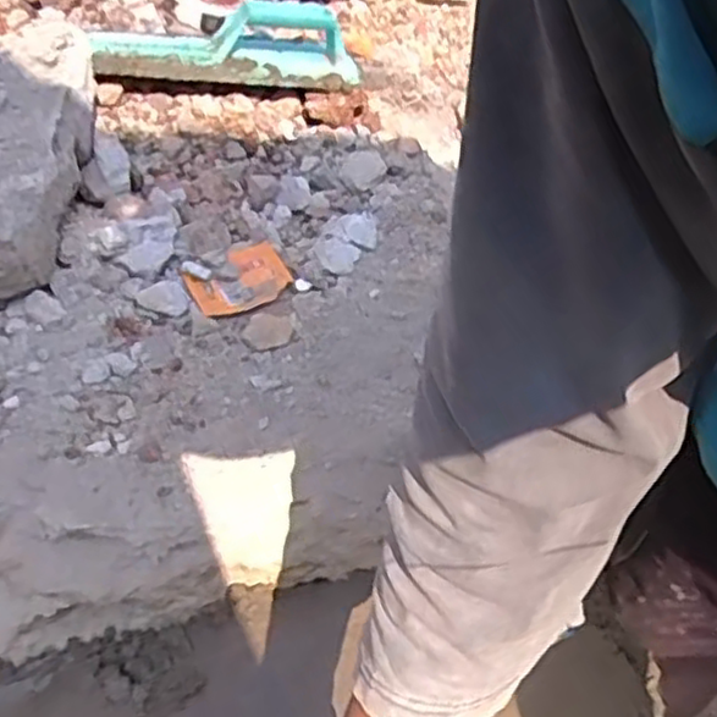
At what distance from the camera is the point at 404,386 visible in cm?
63.2

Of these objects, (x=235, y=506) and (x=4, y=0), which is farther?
(x=4, y=0)

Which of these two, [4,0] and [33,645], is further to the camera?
[4,0]

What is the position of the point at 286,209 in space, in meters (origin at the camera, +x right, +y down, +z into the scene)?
(-0.064, -0.133, 0.744)

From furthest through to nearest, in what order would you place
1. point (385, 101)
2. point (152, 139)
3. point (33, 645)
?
point (385, 101) > point (152, 139) > point (33, 645)

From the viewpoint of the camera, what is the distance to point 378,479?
23.17 inches

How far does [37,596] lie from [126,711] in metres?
0.095

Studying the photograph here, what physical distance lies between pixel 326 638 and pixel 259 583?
6.1 centimetres

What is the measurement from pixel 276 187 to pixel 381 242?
4.39 inches

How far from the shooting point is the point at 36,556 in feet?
1.836

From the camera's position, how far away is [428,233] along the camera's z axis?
2.469 ft

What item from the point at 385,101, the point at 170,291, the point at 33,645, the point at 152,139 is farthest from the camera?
the point at 385,101

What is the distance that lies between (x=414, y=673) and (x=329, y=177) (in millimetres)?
507

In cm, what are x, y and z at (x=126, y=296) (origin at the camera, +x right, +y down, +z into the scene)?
(-17.4, -4.7, 64.0)

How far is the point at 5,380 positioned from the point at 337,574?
0.862 ft

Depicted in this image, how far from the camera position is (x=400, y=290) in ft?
2.313

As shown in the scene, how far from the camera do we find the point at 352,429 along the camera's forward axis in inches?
23.73

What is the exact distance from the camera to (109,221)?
2.225 feet

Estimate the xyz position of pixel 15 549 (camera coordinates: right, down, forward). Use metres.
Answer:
(-0.219, 0.121, 0.558)

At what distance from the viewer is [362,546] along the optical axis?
60.5cm

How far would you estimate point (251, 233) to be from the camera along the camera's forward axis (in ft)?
2.391

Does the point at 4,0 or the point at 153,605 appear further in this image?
the point at 4,0

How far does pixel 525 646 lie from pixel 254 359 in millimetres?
339
